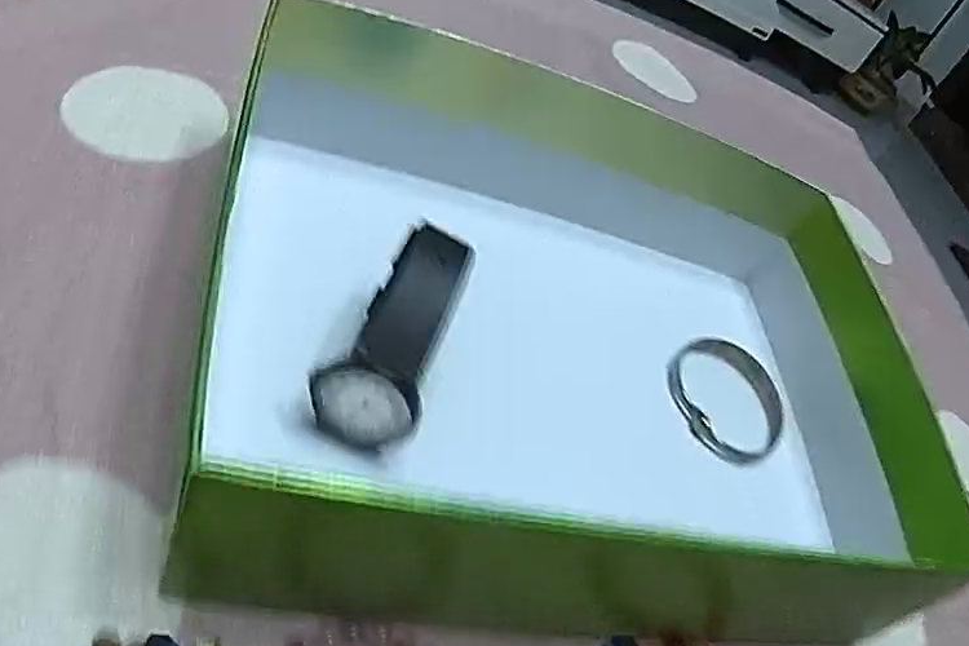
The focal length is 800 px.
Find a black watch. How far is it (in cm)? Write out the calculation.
Location: (368, 402)
Endpoints: (340, 441), (456, 239)
Size in the image = sqrt((456 - 340)^2 + (441 - 239)^2) = 233 px
Physical size: about 7.0 cm
Distance from the camera = focal length * physical size / size in the image = 800 * 7.0 / 233 = 24.0 cm
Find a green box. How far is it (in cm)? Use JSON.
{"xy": [290, 518], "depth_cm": 16.3}
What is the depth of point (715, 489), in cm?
29.6
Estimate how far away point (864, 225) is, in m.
0.518
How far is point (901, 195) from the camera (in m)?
1.868
